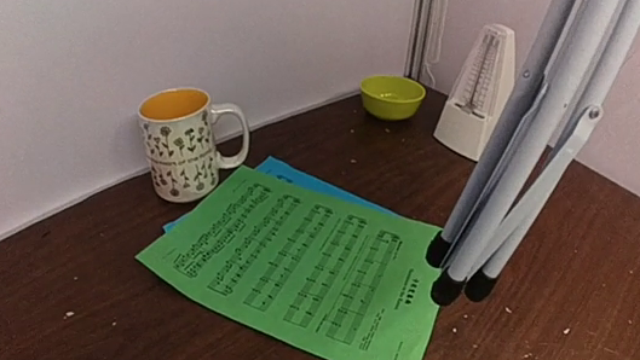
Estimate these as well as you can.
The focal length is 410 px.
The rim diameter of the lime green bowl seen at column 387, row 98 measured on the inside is 10.6 centimetres.
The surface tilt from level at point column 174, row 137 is 88 deg.
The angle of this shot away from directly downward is 54 deg.
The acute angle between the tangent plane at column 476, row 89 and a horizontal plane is 84 deg.
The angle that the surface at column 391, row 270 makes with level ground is 2 deg.
